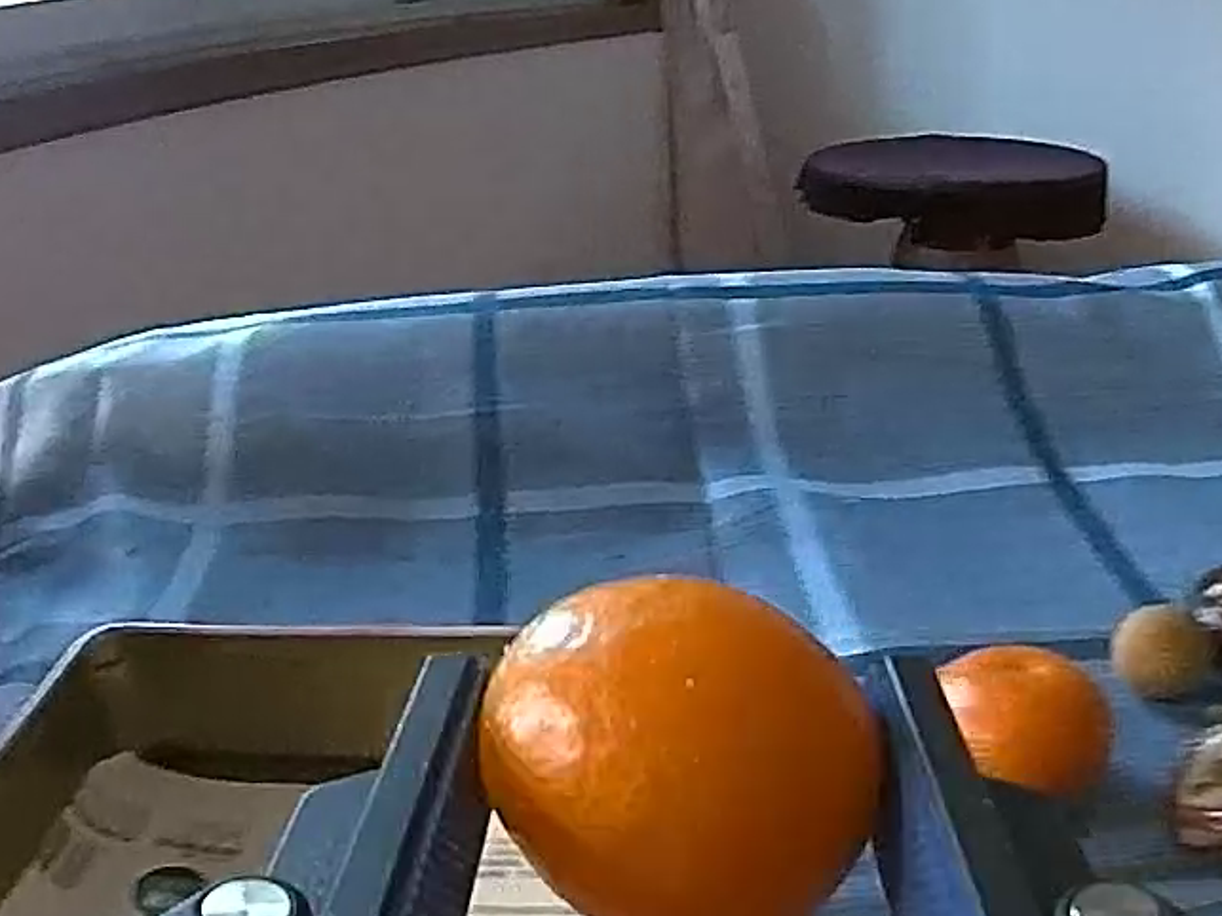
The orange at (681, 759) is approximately 37 mm in width.
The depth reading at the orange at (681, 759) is 96 mm.
